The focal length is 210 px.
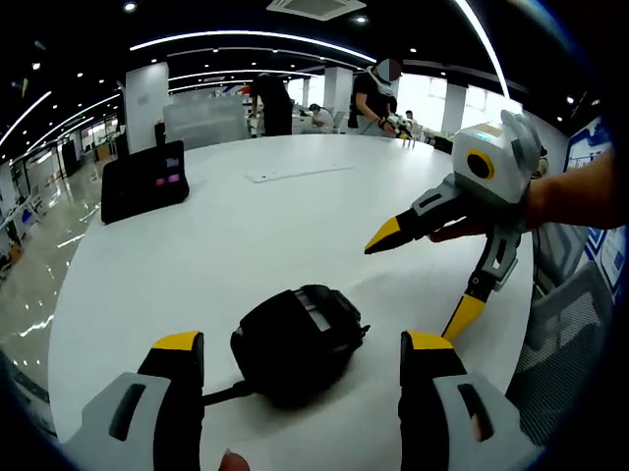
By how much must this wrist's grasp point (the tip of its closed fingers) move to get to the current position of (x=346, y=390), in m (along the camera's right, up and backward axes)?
(0.028, -0.072, -0.028)

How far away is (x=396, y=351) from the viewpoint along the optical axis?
0.563ft

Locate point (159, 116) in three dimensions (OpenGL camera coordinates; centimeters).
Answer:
(-348.3, 285.7, -325.5)

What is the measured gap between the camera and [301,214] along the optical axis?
36.7 cm

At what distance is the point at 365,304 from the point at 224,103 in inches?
47.99

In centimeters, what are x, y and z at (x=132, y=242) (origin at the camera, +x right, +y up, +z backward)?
(-32.3, -0.7, -27.7)

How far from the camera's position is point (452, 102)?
144.39 inches

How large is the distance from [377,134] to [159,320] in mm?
1725

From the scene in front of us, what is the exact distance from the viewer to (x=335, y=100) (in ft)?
16.98

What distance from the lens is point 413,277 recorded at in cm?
25.4

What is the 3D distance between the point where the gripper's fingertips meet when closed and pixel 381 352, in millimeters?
102

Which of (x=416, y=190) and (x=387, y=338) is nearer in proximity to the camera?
(x=387, y=338)

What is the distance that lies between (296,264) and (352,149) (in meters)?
0.78

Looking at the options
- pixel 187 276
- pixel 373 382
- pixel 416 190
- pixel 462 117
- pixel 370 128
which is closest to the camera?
pixel 373 382

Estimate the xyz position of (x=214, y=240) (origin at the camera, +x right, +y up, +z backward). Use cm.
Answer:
(-14.5, -0.3, -29.5)

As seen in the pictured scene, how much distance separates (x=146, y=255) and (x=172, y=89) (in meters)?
7.28

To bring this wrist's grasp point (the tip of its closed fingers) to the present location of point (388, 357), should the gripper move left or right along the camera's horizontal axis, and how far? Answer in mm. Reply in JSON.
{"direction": "right", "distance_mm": 73}

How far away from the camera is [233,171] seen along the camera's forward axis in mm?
554

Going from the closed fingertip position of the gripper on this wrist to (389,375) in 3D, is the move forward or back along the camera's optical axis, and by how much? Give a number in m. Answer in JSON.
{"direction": "forward", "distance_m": 0.036}

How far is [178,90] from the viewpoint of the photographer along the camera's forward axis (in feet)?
13.96

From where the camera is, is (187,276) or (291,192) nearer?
(187,276)

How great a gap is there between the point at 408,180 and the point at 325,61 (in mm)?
6283

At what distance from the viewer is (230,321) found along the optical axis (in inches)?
7.61

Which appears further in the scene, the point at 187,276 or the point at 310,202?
the point at 310,202

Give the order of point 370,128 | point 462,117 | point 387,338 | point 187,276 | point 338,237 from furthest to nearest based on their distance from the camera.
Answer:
point 462,117 → point 370,128 → point 338,237 → point 187,276 → point 387,338

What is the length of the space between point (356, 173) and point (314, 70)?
7.15m

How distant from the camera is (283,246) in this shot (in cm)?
29.4
